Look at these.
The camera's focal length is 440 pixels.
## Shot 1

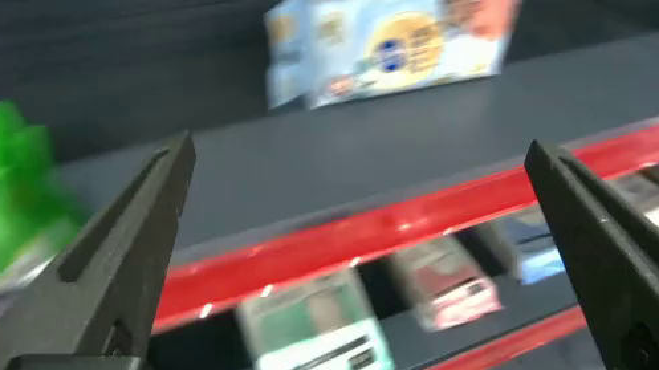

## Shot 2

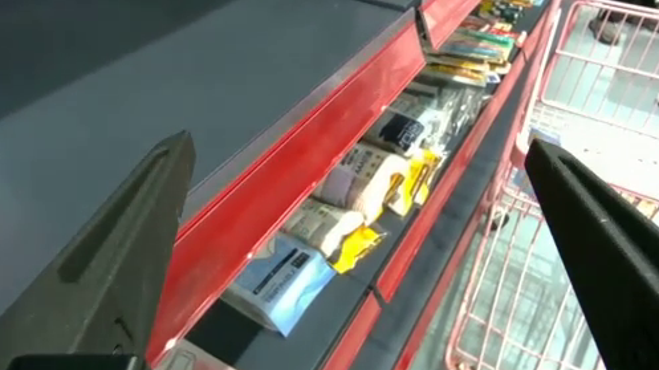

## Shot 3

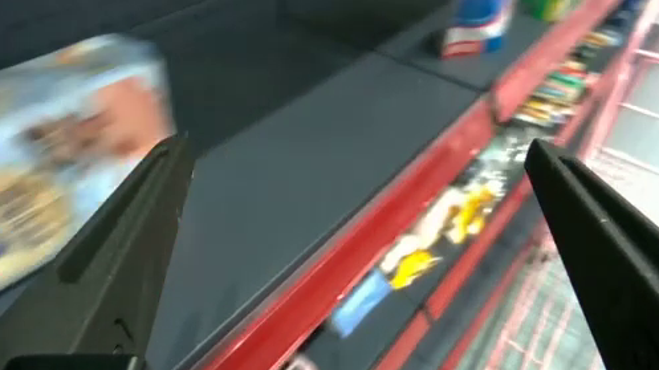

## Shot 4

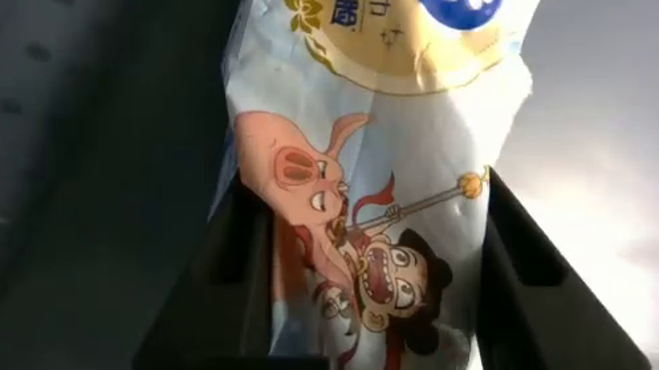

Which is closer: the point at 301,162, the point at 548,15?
point at 301,162

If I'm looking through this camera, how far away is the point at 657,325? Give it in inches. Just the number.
6.8

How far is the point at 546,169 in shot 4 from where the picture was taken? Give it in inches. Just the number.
7.1

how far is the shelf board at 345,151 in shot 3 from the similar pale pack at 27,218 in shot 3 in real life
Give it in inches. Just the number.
9.5

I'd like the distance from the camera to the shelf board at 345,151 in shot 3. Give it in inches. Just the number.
15.4

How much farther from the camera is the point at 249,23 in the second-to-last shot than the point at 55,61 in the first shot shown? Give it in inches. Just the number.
3.4

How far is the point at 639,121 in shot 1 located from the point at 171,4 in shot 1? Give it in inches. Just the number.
19.9

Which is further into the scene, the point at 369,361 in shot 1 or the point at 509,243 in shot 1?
point at 509,243 in shot 1

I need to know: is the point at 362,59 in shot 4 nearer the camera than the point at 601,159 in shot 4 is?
yes

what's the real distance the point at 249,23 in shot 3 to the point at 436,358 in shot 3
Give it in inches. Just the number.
35.9

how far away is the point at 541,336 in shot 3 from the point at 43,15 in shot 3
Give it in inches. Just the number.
52.4

